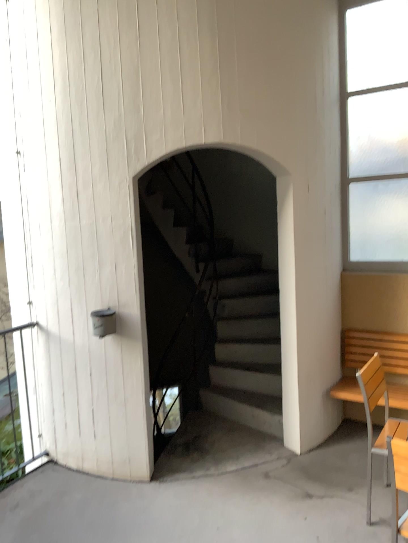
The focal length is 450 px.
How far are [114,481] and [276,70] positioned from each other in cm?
292

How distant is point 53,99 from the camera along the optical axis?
2.94 m

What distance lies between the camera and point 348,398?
3.21m

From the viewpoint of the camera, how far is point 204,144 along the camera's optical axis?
2838 millimetres

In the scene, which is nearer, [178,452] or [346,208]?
[178,452]

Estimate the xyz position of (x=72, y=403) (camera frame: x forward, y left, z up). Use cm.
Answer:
(315, 91, -95)

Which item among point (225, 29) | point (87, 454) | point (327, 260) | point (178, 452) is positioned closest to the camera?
point (225, 29)

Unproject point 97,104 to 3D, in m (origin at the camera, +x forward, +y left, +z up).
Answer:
(2.84, 0.66, 1.01)

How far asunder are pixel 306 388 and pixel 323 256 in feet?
3.27

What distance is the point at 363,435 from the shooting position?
3564 millimetres

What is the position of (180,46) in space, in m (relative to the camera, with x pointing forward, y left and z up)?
(2.77, 0.14, 1.34)

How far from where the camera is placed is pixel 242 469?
308 centimetres

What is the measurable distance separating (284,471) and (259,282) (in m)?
2.08

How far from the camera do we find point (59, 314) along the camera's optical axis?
123 inches

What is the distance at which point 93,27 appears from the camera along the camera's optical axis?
2799 mm

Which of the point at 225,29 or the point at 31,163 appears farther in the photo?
the point at 31,163

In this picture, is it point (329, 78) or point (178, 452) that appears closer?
point (178, 452)

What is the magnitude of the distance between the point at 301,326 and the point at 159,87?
6.08 feet

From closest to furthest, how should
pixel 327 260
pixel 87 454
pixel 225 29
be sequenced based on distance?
pixel 225 29, pixel 87 454, pixel 327 260

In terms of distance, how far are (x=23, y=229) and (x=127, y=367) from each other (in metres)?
1.29

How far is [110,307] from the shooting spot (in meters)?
2.95

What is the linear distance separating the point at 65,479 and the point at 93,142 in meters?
2.23

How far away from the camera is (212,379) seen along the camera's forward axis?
4.20m
